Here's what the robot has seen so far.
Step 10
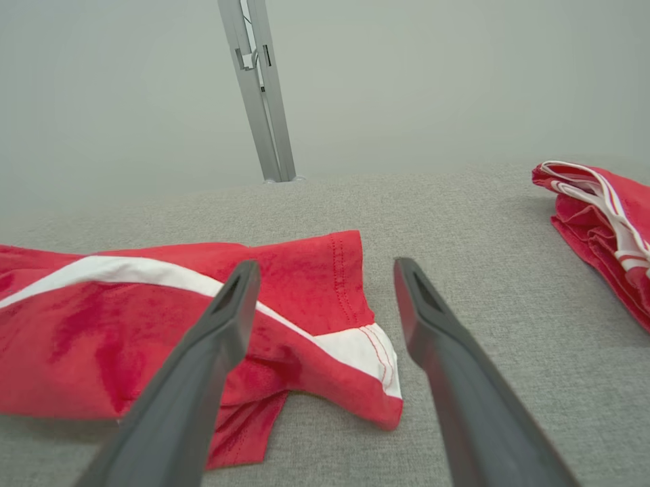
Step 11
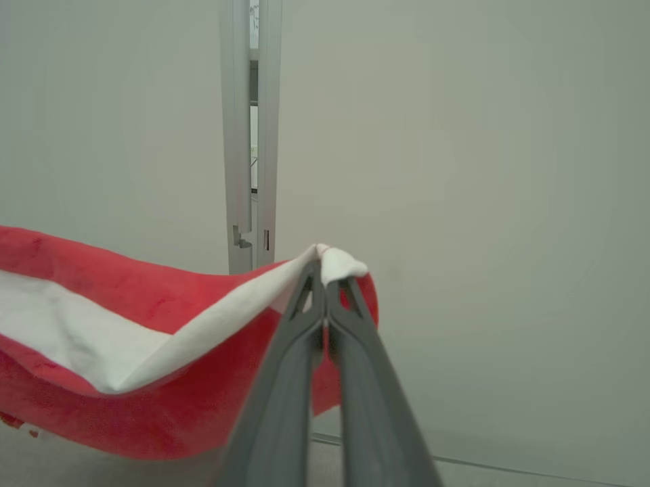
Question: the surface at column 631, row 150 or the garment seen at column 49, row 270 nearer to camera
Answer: the garment seen at column 49, row 270

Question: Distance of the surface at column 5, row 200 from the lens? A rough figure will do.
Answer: 578 millimetres

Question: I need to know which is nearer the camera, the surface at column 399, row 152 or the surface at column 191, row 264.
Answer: the surface at column 399, row 152

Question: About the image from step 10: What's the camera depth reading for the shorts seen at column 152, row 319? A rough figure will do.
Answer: 163 millimetres

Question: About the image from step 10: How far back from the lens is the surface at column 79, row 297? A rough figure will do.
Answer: 160 millimetres

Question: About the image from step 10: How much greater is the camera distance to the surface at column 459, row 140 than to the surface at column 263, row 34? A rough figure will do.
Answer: 95 millimetres

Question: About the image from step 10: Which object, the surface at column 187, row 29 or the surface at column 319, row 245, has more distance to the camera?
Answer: the surface at column 187, row 29

